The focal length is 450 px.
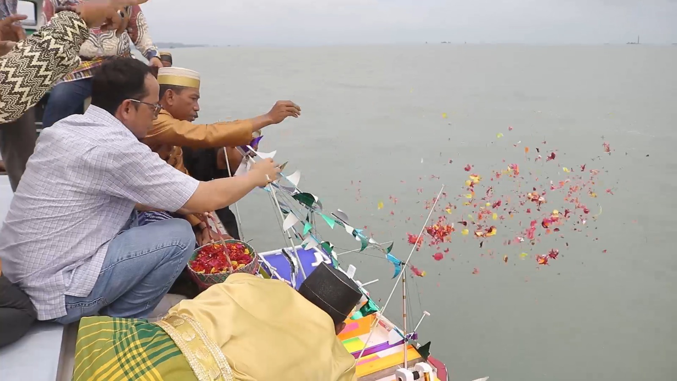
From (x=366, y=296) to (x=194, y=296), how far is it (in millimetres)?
744

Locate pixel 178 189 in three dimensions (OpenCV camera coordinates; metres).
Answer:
(-0.50, 0.00, 1.42)

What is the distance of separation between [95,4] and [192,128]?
25.2 inches

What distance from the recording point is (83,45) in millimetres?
2424

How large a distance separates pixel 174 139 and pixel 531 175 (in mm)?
5080

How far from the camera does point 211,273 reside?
185cm

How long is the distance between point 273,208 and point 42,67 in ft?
12.0

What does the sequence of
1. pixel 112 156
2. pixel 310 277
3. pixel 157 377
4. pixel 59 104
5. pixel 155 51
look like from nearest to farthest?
1. pixel 157 377
2. pixel 112 156
3. pixel 310 277
4. pixel 59 104
5. pixel 155 51

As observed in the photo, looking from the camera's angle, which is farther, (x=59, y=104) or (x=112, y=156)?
(x=59, y=104)

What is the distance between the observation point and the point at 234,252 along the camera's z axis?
2.01 m

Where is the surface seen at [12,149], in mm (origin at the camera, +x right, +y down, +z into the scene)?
(-1617, -204, 2248)

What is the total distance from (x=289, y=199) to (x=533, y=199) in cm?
369

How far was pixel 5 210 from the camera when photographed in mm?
2148

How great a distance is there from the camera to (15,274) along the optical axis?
1402mm

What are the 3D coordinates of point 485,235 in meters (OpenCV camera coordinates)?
(1.46, 0.44, 4.50)

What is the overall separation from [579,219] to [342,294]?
4.17m

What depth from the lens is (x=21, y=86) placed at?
133 centimetres

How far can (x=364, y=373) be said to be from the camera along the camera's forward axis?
1604 millimetres

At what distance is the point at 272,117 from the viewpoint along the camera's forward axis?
218cm

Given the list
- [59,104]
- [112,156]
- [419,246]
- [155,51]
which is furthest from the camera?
[419,246]

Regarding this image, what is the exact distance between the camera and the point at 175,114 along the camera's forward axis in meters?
2.27

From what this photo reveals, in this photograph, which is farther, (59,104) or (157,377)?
(59,104)

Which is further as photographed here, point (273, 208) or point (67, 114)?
point (273, 208)
